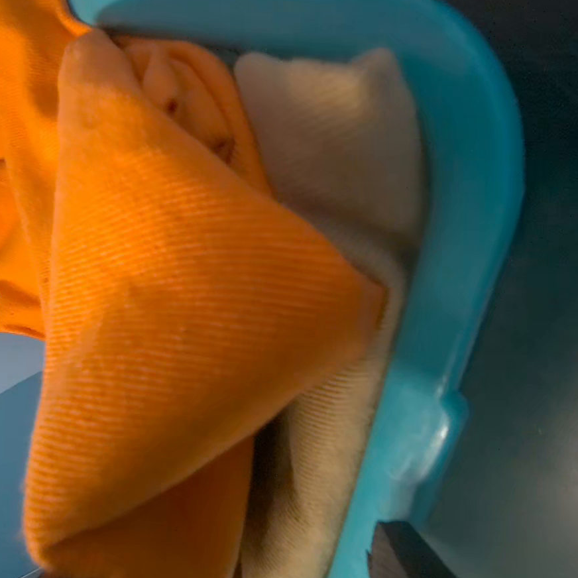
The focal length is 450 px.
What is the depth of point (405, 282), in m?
0.091
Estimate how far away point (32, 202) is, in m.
0.193
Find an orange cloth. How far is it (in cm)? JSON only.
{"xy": [192, 303], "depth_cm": 8.0}
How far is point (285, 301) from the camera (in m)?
0.081
